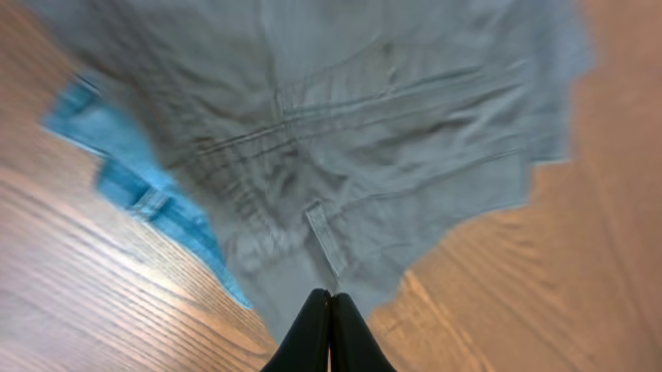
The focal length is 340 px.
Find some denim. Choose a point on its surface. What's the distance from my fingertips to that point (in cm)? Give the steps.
Where the fingertips would meet: at (328, 306), depth ≈ 9.5 cm
Denim: at (139, 186), depth ≈ 24.6 cm
Ahead = object depth − fingertip depth = 24.6 − 9.5 = 15.1 cm
Right of the fingertips ≈ -14.1 cm
Down from the fingertips ≈ -3.4 cm
Total distance = √(ahead² + right² + down²) = √(15.1² + (-14.1)² + (-3.4)²) = 20.9 cm
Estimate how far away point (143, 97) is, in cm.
22.7
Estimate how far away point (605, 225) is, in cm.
38.7
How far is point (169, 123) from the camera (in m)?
0.235
